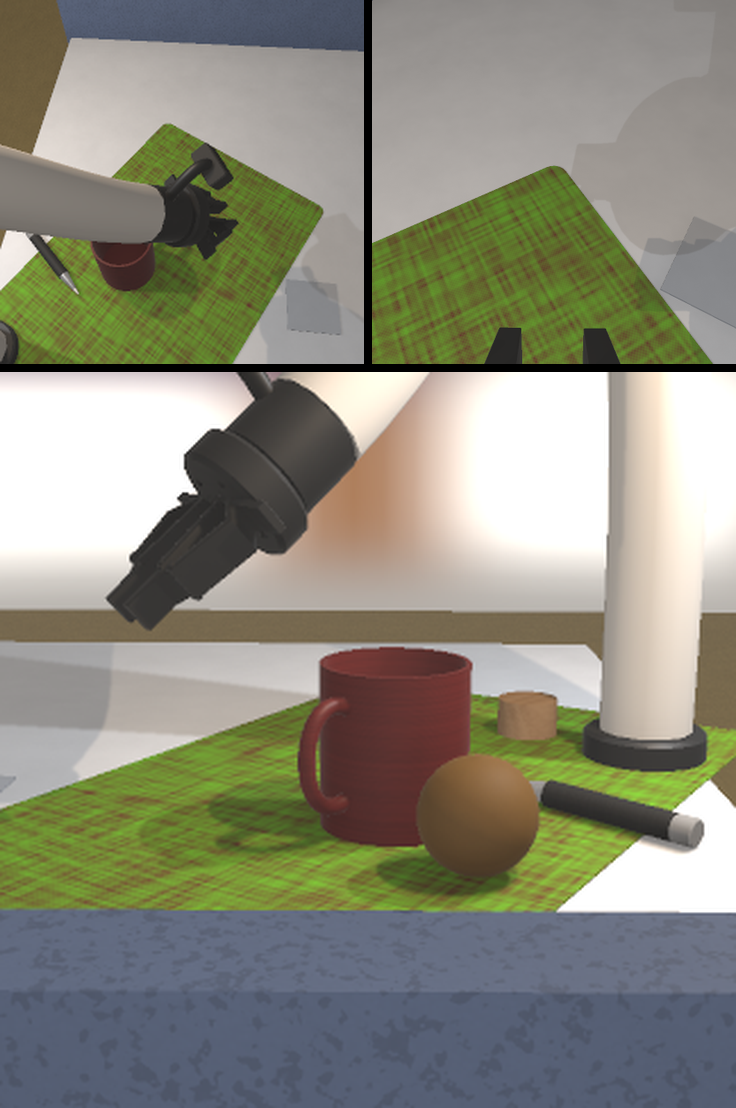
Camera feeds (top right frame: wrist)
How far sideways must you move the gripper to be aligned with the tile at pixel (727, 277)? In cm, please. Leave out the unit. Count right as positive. 14.3
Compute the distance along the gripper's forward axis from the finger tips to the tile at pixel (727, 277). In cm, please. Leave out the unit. 14.9
